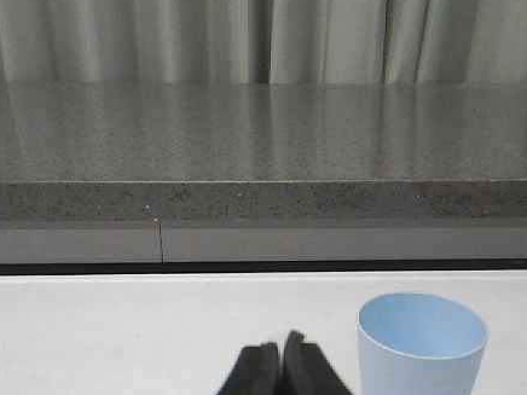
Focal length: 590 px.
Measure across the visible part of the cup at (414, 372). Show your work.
Actual span ≈ 6.5 cm
Edges: (359, 356), (471, 389)
Span in the image = √((471 − 359)² + (389 − 356)²) = 117 px
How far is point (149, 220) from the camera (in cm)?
57.2
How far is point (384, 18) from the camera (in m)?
1.117
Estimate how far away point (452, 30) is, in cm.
114.7
